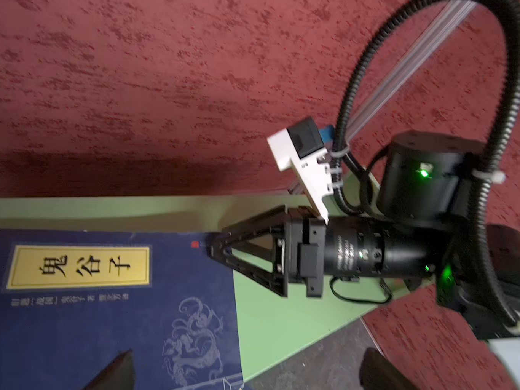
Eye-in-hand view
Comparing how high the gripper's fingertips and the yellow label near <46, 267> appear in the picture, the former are lower.
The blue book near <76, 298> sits 15.5 centimeters from the gripper's fingertips.
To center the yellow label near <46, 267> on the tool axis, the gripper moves 14.6 centimeters to the left and 2.6 centimeters down.
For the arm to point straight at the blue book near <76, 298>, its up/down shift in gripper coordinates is 4.5 centimeters down.
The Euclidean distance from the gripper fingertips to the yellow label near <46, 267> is 17.3 centimeters.
